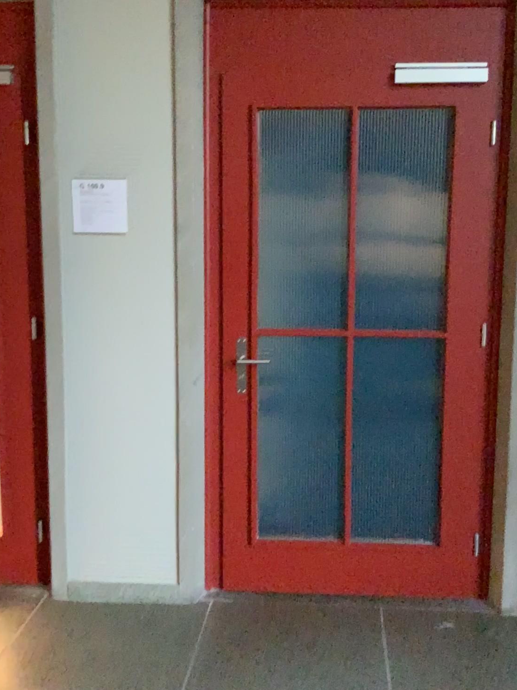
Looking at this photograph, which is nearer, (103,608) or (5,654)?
(5,654)

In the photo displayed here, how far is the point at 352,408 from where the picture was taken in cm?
300

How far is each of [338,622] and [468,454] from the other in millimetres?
829

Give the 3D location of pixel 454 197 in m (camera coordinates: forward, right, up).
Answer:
(2.82, 0.75, 0.56)

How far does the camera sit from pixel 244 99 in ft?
9.31

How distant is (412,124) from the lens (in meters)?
2.80

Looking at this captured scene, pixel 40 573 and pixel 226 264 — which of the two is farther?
pixel 40 573

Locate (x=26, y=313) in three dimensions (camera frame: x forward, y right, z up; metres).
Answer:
(3.08, -0.95, 0.13)

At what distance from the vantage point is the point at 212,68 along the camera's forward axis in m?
2.83

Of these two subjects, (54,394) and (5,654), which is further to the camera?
(54,394)

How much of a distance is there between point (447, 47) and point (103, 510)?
7.43 ft

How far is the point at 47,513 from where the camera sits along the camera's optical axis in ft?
10.4

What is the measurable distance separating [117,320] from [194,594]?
116cm

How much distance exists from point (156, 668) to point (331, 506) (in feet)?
2.95

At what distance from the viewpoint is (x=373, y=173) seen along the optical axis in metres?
2.88

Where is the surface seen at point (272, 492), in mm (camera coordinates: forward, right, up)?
(3122, 57, -608)

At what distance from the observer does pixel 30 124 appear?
116 inches

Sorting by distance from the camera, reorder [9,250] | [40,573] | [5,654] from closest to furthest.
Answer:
1. [5,654]
2. [9,250]
3. [40,573]

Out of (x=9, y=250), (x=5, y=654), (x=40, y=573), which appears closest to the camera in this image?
(x=5, y=654)

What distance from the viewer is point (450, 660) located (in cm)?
271

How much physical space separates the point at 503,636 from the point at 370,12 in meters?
2.41

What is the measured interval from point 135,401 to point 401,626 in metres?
1.35

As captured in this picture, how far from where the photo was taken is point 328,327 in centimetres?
300
